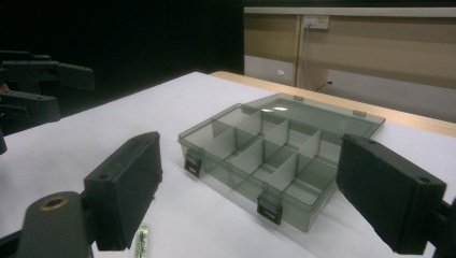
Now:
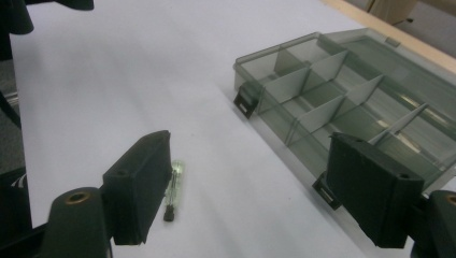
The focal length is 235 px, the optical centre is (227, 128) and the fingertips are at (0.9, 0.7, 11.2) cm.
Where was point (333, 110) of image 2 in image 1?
[261, 152]
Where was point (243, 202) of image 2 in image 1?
[204, 241]
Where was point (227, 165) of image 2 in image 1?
[186, 216]
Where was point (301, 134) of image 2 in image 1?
[241, 176]
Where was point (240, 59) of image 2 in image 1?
[182, 134]
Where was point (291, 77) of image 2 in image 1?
[223, 137]
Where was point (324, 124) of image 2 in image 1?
[259, 165]
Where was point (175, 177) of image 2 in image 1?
[142, 237]
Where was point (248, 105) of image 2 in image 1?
[195, 166]
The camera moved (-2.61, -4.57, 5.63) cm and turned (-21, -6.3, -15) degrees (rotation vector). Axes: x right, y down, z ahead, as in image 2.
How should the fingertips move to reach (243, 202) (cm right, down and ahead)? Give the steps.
Same point in image 1: (204, 241)
Lens distortion: small
With the camera's turn undone = (204, 241) rotated by (21, 6.3, 15) degrees = (216, 142)
Shift in y = 142 - 202 = -60 px
Pixels from centre = 142 - 128 = 14 px
Depth = (focal length · move down - pixels from centre · move ahead) / shift = (235 · (-4.57) - 14 · 5.63) / (-60) = (-1073.95 - 78.82) / (-60) = -1152.77 / (-60) = 19.2 cm
Right of the camera = (x - centre x) · depth / focal length = (243 - 227) · 19.2 / 235 = 1.3 cm
Down from the camera = (y - centre y) · depth / focal length = (202 - 128) · 19.2 / 235 = 6.0 cm
From the fingertips = (right, down, depth) - fingertips = (1.3, 6.0, 19.2) - (0.9, 0.7, 11.2) = (0.4, 5.3, 8.0) cm
Between the fingers? no
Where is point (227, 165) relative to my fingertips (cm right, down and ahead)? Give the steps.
Same point in image 1: (186, 216)
Lens distortion: small
With the camera's turn undone = (186, 216) rotated by (21, 6.3, 15) degrees = (205, 117)
Shift in y = 117 - 165 = -48 px
Pixels from centre = 117 - 128 = -11 px
Depth = (focal length · move down - pixels from centre · move ahead) / shift = (235 · (-4.57) - (-11) · 5.63) / (-48) = (-1073.95 - (-61.93)) / (-48) = -1012.02 / (-48) = 21.1 cm
Right of the camera = (x - centre x) · depth / focal length = (227 - 227) · 21.1 / 235 = 0.0 cm
Down from the camera = (y - centre y) · depth / focal length = (165 - 128) · 21.1 / 235 = 3.3 cm
From the fingertips = (right, down, depth) - fingertips = (0.0, 3.3, 21.1) - (0.9, 0.7, 11.2) = (-0.9, 2.6, 9.9) cm
Between the fingers? no
